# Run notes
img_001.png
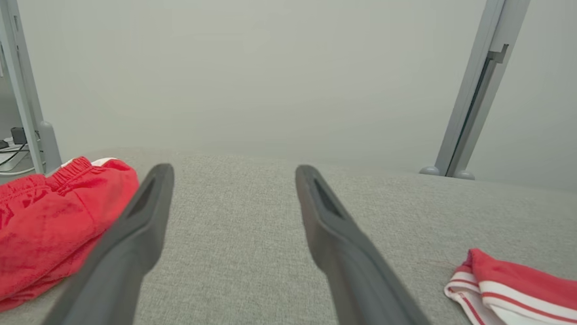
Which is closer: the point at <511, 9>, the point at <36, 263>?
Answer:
The point at <36, 263>
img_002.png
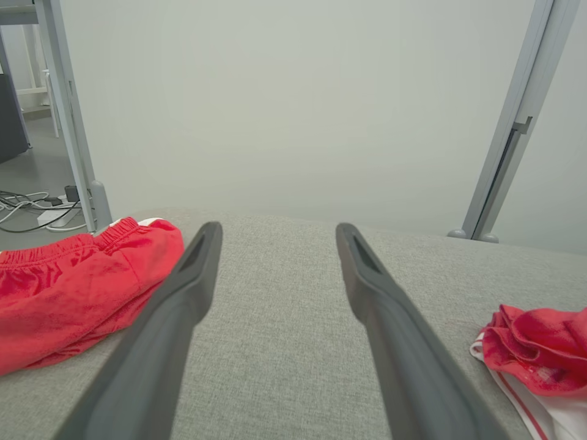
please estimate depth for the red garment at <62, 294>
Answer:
0.202 m
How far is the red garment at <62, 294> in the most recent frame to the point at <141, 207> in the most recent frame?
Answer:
0.694 m
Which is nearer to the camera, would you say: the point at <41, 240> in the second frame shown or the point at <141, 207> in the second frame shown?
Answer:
The point at <141, 207> in the second frame shown
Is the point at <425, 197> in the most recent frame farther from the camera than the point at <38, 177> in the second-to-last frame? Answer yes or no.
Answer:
Yes
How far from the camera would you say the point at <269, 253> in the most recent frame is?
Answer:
0.347 m
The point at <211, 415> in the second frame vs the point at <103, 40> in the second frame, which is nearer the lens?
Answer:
The point at <211, 415> in the second frame
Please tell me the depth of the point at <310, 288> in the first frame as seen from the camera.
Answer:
0.241 m
